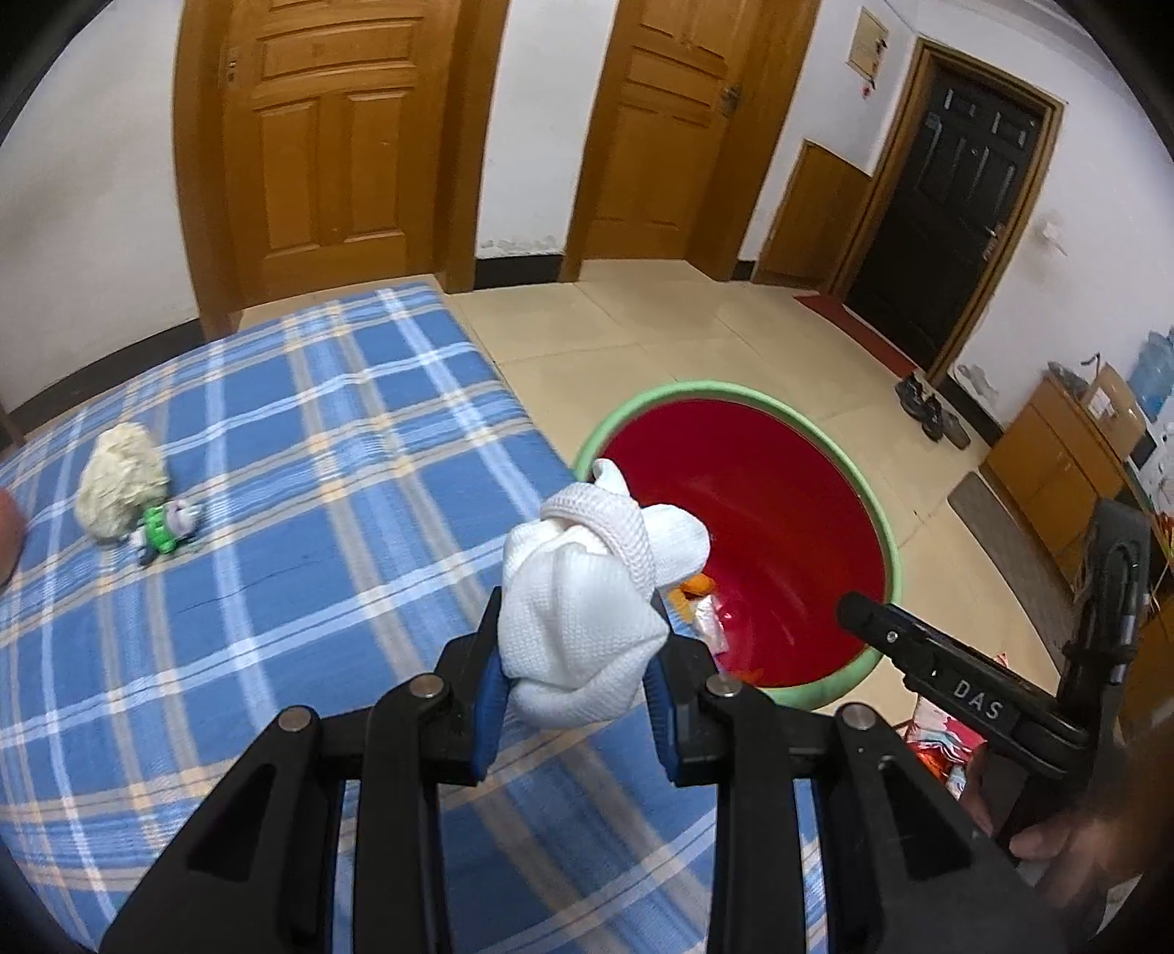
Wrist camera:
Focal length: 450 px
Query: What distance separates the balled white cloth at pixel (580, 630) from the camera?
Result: Approximately 8.6 centimeters.
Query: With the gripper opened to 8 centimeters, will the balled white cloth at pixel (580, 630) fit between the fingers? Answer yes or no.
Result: Yes.
